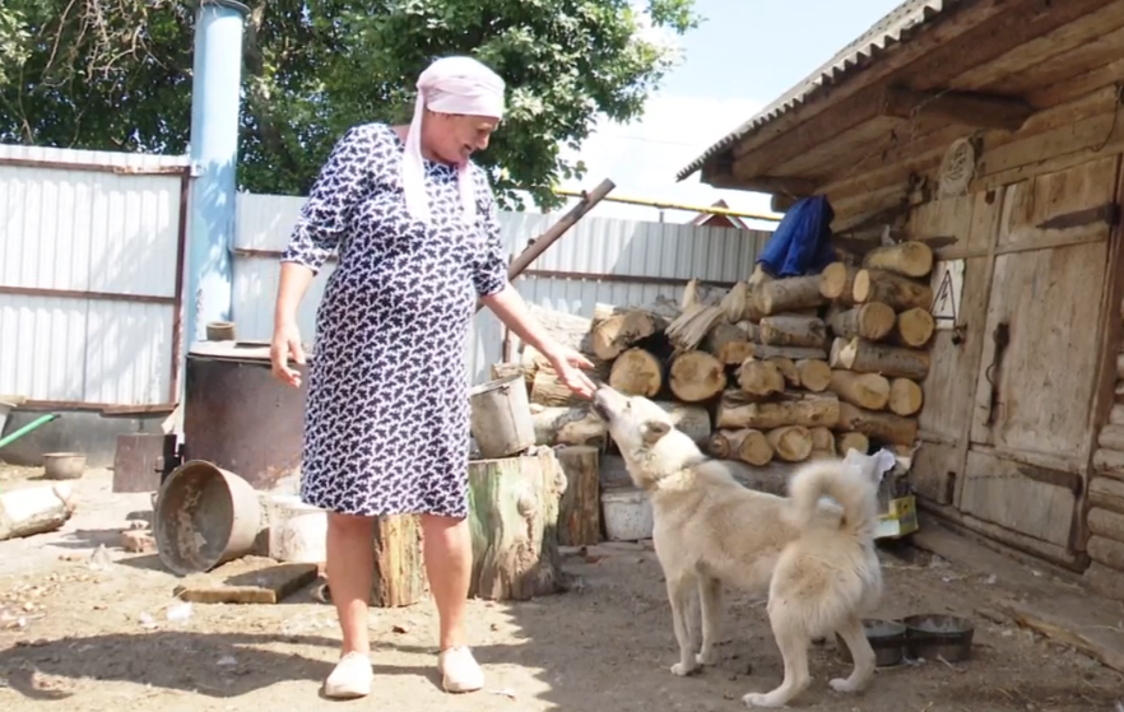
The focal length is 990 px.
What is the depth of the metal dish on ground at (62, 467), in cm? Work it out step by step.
Edges: (43, 465), (85, 465)
True size ≈ 33.5 cm
Size in pixels = 85 − 43 = 42 px
Depth = focal length × true size / size in pixels = 990 × 33.5 / 42 = 789.6 cm
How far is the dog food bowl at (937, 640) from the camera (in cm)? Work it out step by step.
Edges: (905, 633), (972, 638)
True size ≈ 27.5 cm
Size in pixels = √((972 − 905)² + (638 − 633)²) = 67 px
Depth = focal length × true size / size in pixels = 990 × 27.5 / 67 = 406.3 cm
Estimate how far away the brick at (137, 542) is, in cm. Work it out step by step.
Edges: (121, 541), (154, 541)
True size ≈ 18.7 cm
Size in pixels = 154 − 121 = 33 px
Depth = focal length × true size / size in pixels = 990 × 18.7 / 33 = 561.0 cm
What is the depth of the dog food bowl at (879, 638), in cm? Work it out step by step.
Edges: (835, 638), (906, 638)
True size ≈ 28.4 cm
Size in pixels = 906 − 835 = 71 px
Depth = focal length × true size / size in pixels = 990 × 28.4 / 71 = 396.0 cm
